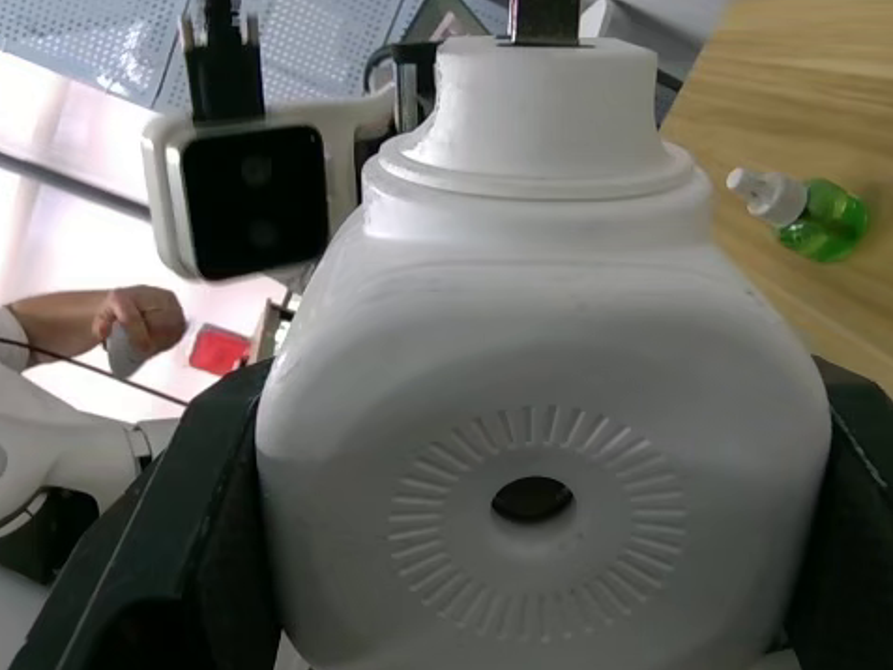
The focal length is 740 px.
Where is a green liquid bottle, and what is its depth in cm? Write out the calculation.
Location: (819, 221)
Edge pixels: (779, 239), (809, 179)
Apparent size = sqrt((809 - 779)^2 + (239 - 179)^2) = 67 px
Physical size ≈ 3.7 cm
Distance = focal length * physical size / apparent size = 740 * 3.7 / 67 = 40.9 cm
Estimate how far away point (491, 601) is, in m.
0.08
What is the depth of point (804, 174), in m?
0.48
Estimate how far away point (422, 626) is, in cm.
7.8
